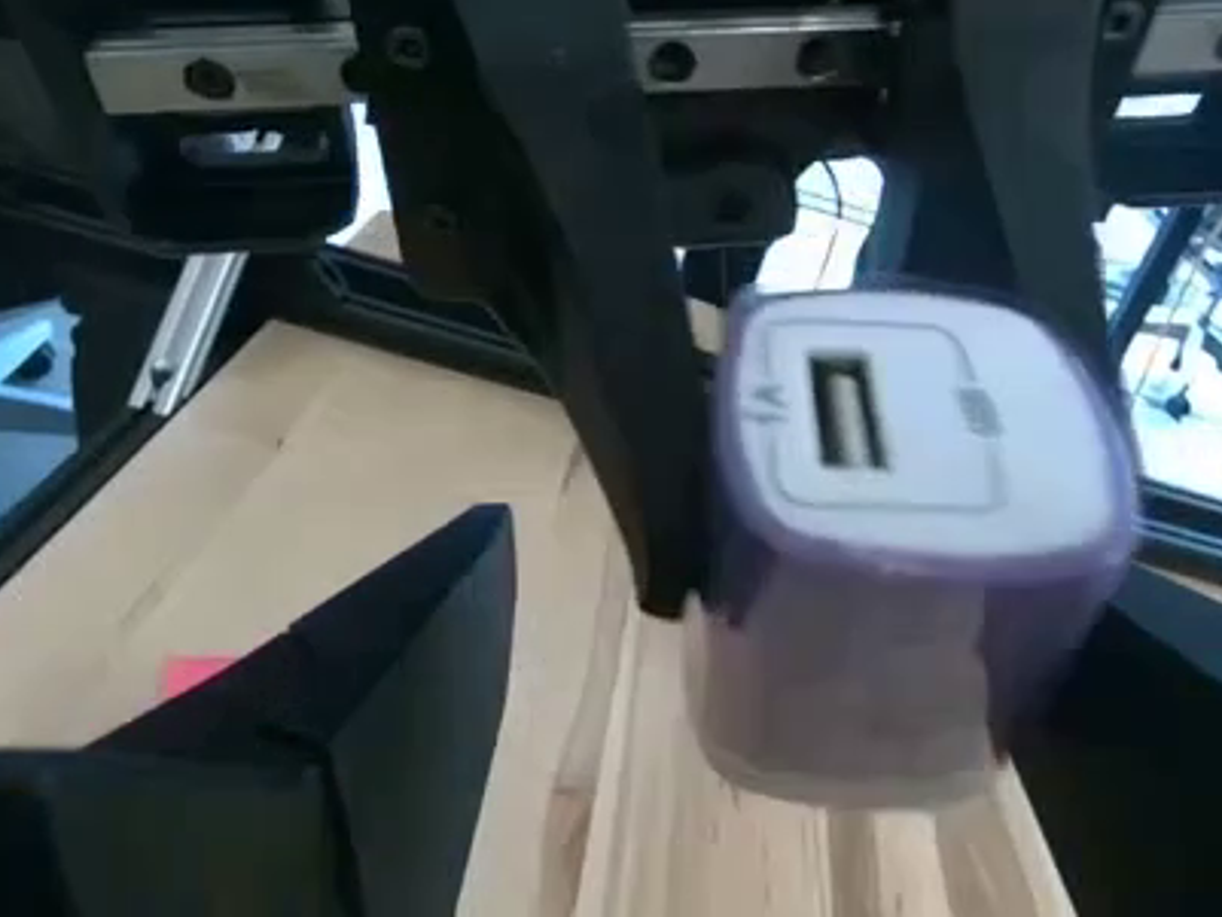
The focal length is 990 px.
the charger end-to-end length: 4.3 centimetres
the charger span across: 2.7 centimetres
